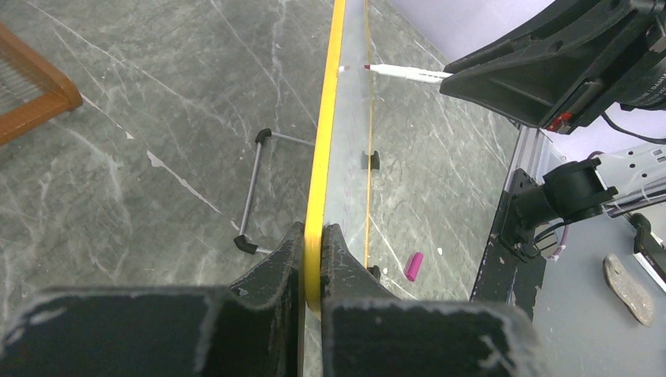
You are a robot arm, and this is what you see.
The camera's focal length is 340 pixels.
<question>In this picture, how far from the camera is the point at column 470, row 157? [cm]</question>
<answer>62.0 cm</answer>
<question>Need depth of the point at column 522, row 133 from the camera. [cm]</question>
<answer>74.9 cm</answer>
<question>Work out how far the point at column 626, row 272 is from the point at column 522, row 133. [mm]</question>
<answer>357 mm</answer>
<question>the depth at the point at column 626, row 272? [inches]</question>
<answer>27.5 in</answer>
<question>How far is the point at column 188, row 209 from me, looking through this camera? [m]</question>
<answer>0.346 m</answer>
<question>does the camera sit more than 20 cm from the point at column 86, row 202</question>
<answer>yep</answer>
